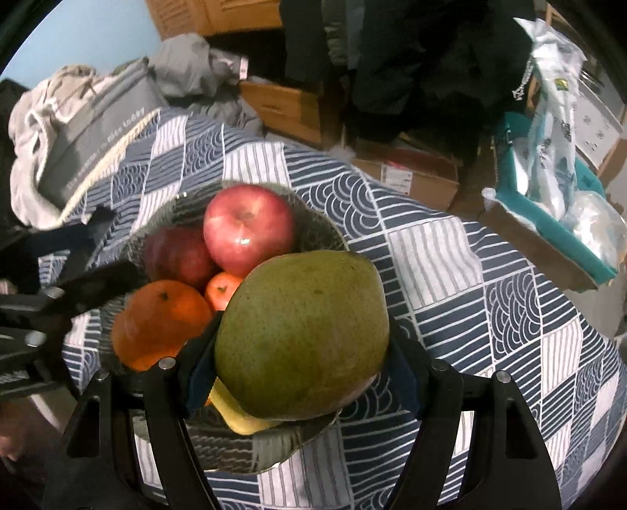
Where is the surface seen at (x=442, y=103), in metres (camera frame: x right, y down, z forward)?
(0.273, -0.295, 0.348)

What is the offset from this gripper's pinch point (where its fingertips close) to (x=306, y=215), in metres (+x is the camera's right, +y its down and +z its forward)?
(0.001, -0.066, 0.054)

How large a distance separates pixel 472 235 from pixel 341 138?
0.670 m

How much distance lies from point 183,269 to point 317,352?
13.8 cm

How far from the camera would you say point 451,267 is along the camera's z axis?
17.3 cm

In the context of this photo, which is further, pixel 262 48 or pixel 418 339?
pixel 262 48

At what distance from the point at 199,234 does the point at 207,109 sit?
25.31 inches

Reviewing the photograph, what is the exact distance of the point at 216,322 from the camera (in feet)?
0.329

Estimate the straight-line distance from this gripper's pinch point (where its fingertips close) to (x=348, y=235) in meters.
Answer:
0.098

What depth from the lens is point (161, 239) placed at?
0.174 meters

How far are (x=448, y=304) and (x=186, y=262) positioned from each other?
20.8 cm

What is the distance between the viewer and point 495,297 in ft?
0.526

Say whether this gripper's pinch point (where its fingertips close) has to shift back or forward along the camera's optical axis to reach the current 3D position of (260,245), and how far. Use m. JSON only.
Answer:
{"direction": "forward", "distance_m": 0.027}

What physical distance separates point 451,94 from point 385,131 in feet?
0.939

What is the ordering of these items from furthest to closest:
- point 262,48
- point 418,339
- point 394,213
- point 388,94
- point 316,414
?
point 262,48, point 388,94, point 394,213, point 418,339, point 316,414

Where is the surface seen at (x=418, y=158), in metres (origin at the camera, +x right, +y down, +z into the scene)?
(0.295, -0.244, 0.533)

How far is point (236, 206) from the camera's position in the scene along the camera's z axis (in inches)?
6.35

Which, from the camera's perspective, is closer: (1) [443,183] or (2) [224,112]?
(1) [443,183]

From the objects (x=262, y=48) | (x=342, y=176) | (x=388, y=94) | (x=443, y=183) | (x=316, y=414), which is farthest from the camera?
(x=262, y=48)

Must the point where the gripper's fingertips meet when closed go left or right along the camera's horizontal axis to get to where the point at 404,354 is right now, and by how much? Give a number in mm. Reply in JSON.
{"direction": "right", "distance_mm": 37}

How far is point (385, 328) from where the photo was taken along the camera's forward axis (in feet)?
0.300

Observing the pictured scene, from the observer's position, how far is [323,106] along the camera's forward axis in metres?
0.590

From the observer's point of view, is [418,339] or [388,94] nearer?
[418,339]

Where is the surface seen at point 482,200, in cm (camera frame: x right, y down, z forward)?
(28.4, -8.5, 29.9)

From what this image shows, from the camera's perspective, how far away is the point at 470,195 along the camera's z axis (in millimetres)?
399

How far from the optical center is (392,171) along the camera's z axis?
0.508 m

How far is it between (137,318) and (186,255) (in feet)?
0.212
